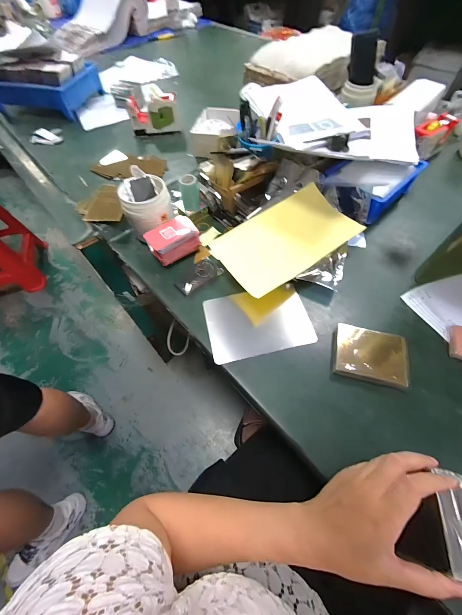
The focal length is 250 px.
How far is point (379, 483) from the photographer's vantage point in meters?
0.25

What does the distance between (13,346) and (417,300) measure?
1.66 m

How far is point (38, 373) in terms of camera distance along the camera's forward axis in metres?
1.21

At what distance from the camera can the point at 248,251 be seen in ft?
1.57

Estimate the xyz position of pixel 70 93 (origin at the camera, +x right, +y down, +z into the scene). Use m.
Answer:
(-0.483, -0.645, 0.758)

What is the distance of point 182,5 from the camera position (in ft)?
3.87

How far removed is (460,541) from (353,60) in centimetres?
99.4

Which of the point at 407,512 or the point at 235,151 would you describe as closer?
the point at 407,512

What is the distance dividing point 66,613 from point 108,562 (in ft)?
0.14

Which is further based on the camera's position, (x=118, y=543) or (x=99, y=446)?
(x=99, y=446)

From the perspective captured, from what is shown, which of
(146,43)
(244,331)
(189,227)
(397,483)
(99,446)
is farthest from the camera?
(146,43)

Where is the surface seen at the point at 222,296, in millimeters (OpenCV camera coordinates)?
(-17, -21, 484)

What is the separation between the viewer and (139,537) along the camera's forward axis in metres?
0.22

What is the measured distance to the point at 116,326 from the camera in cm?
131.3

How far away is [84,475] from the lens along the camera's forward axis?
966 mm

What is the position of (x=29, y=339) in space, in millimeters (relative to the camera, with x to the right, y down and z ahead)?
(-1030, 164, 1288)

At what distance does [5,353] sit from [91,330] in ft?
1.34

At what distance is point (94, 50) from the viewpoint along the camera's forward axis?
1.10 meters

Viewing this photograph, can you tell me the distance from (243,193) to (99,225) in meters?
0.33

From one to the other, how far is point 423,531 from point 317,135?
0.73m

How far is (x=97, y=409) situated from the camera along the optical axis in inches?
40.86

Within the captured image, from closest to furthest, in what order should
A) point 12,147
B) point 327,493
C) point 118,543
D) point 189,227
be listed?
point 118,543
point 327,493
point 189,227
point 12,147

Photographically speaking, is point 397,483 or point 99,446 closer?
point 397,483
